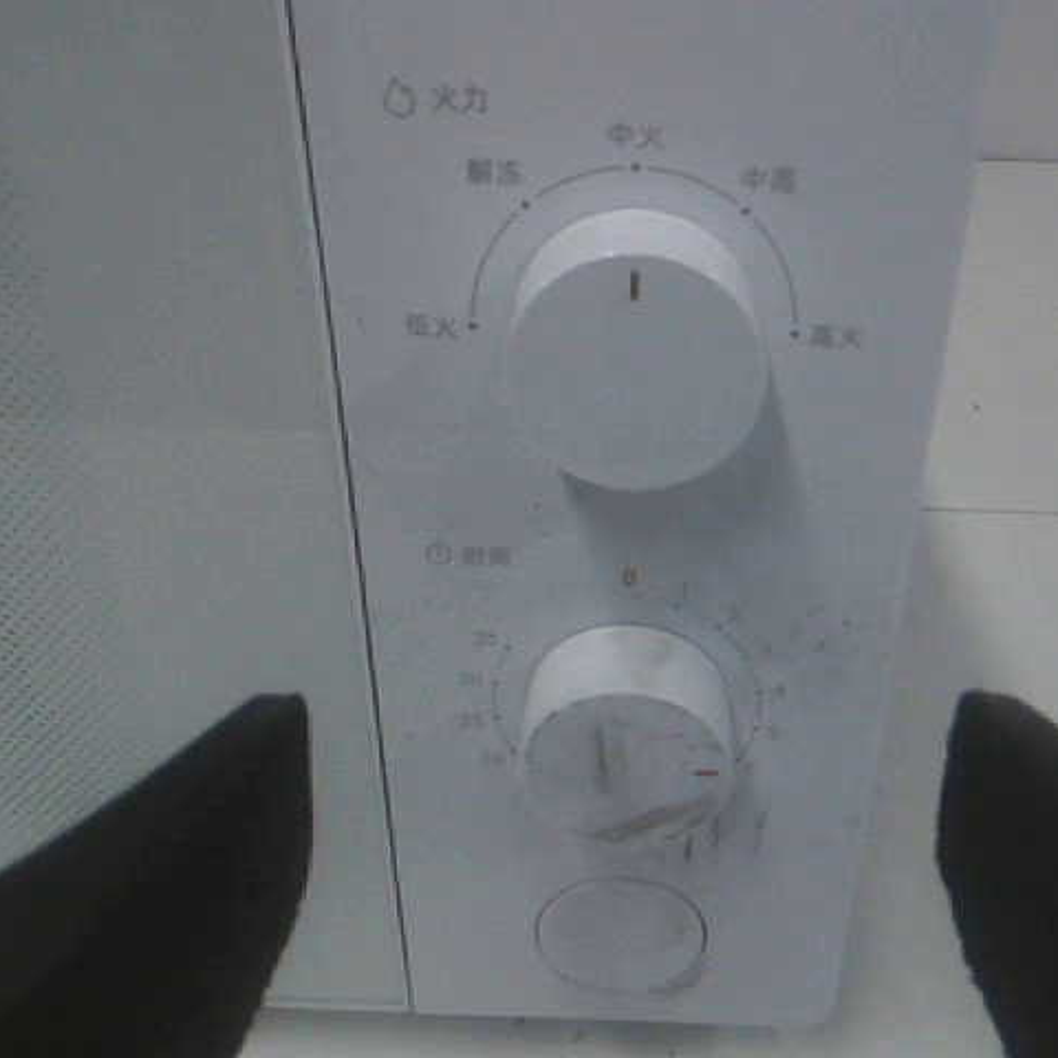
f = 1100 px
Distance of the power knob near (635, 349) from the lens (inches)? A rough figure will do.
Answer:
roughly 6in
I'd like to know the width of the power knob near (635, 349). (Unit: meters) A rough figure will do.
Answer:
roughly 0.03m
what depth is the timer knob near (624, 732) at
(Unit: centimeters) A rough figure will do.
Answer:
roughly 18cm
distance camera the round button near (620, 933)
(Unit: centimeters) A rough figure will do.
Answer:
roughly 23cm
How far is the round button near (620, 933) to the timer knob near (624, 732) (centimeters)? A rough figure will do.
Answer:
roughly 7cm
